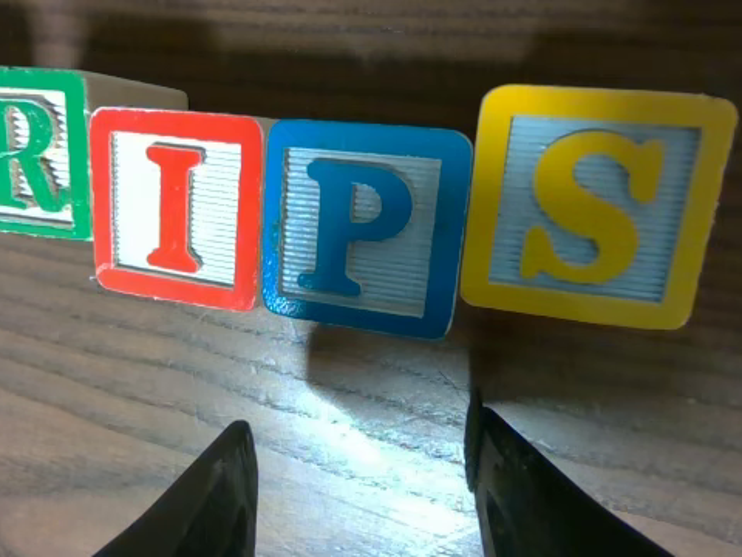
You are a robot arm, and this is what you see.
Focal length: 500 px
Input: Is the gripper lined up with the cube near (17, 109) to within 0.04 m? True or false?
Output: False
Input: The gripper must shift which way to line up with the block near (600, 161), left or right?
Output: right
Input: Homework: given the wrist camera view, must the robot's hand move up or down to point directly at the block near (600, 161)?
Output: up
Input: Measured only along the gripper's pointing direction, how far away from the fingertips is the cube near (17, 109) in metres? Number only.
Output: 0.015
